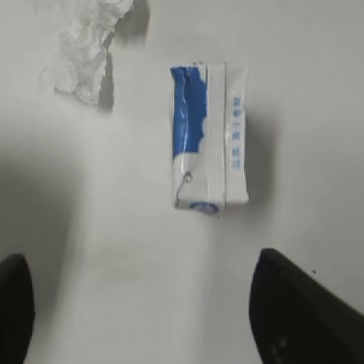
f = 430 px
(1) How wide is the milk carton @ x=210, y=137, for grasping purposes?
Solution: roughly 0.029 m
(2) What is the maximum extent of the milk carton @ x=210, y=137?
Solution: It's about 0.061 m long.
